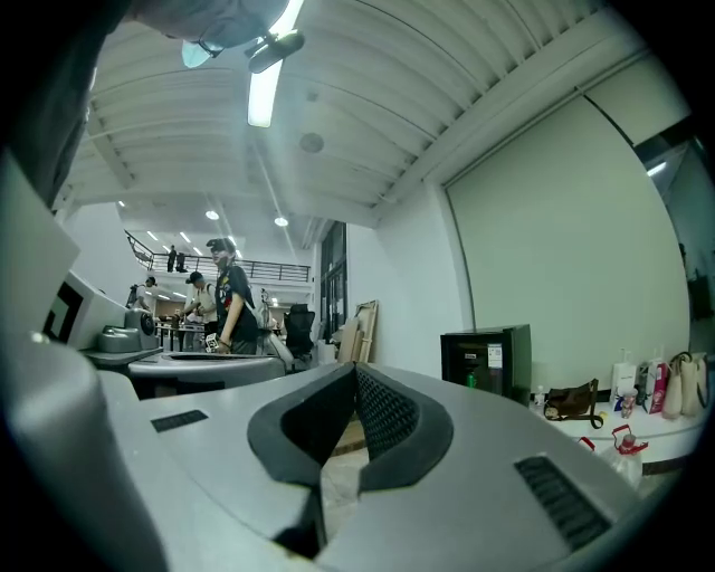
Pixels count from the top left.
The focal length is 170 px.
<question>Please tell me the depth of the surface at 387,303 as seen from the camera. (in m)</question>
<answer>2.26</answer>
<question>The surface at 307,342 is how far from the camera, in m?</question>
<answer>2.49</answer>
<question>If I'm looking through this camera, how far away is the surface at 495,273, in m?</question>
<answer>1.18</answer>
<question>Distance of the surface at 495,273 relative to the surface at 339,186, in m?</question>
<answer>2.07</answer>
<question>How far off is the surface at 508,240 from whoever took this picture, in m?</question>
<answer>1.08</answer>
<question>what depth is the surface at 339,186 at
(in m)</question>
<answer>2.08</answer>
<question>Tell me: the surface at 337,341 or the surface at 336,323, which is nearer the camera?</question>
<answer>surface at 337,341</answer>
<question>How far apart, point to point, are the surface at 336,323 and the surface at 337,341, in m?</question>
<answer>1.63</answer>
